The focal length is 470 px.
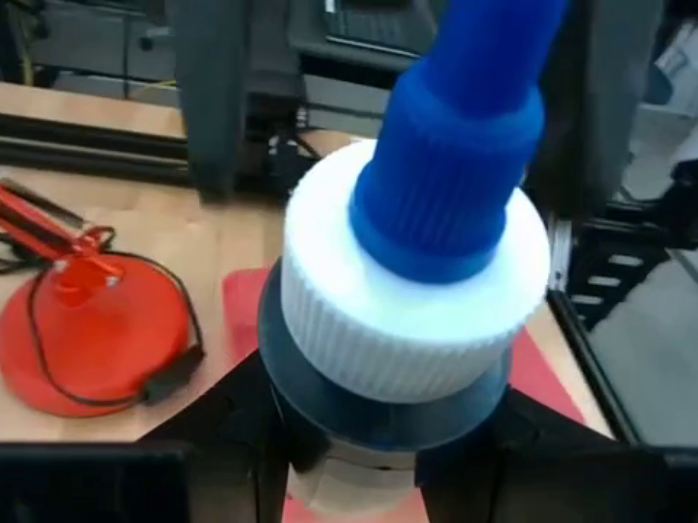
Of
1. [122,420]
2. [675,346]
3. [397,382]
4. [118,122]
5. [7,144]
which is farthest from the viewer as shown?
[675,346]

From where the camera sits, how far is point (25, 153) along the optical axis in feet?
1.628

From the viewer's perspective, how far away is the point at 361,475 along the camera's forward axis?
6.8 centimetres

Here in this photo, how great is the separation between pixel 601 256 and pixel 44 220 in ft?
2.217

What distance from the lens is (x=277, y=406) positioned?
0.071 metres

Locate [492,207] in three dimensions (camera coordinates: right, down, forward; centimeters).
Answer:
(1.2, -0.5, 4.2)

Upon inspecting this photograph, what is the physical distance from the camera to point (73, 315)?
1.157ft

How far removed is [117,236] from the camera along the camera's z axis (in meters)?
0.462

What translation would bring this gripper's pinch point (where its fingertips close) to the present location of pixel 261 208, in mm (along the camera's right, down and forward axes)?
(-105, -83, 440)

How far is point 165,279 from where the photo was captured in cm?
40.4

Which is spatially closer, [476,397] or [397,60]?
[476,397]

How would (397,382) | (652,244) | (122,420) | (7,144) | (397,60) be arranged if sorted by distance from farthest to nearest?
(397,60) > (652,244) > (7,144) > (122,420) > (397,382)

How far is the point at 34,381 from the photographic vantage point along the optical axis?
314 mm

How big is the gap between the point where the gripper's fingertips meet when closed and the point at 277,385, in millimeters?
43

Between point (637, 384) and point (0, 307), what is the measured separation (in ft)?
6.023

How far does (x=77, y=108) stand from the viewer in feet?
1.946

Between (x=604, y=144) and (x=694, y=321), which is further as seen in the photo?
(x=694, y=321)

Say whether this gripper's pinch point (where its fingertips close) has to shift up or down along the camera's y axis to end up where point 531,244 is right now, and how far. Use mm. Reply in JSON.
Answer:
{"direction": "up", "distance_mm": 22}

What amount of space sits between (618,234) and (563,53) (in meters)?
0.668

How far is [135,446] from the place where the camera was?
0.034 metres

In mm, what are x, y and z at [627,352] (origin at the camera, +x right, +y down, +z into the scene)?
(985, 324, 1751)

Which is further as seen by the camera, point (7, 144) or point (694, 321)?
point (694, 321)

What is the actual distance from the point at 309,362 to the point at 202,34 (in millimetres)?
52

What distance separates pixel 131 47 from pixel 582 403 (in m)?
2.742

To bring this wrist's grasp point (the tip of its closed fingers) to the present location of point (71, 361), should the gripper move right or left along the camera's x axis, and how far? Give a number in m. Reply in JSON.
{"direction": "left", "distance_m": 0.205}

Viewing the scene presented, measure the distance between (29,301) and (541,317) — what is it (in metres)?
0.498

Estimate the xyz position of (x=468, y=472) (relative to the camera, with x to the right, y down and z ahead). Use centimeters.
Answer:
(1.7, 3.1, 7.0)
